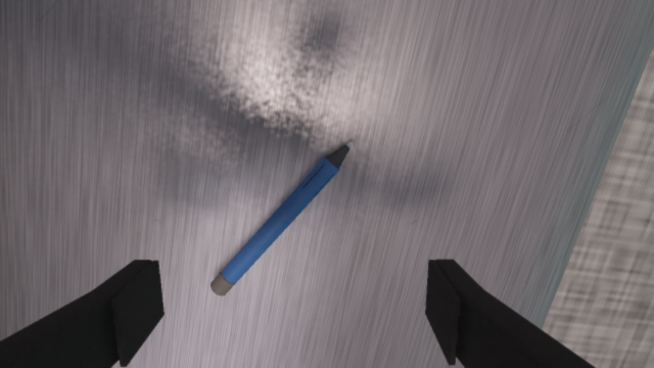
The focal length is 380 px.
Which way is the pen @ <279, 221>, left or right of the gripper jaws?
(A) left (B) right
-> (A) left
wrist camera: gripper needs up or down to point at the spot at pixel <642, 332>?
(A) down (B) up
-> (A) down
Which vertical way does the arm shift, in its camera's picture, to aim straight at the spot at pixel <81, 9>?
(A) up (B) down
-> (A) up
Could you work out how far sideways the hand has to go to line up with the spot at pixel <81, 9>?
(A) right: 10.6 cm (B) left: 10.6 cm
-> (B) left: 10.6 cm
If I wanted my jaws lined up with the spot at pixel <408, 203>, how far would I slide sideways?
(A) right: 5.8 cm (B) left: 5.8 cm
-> (A) right: 5.8 cm
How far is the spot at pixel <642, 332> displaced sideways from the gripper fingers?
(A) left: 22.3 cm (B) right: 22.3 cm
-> (B) right: 22.3 cm
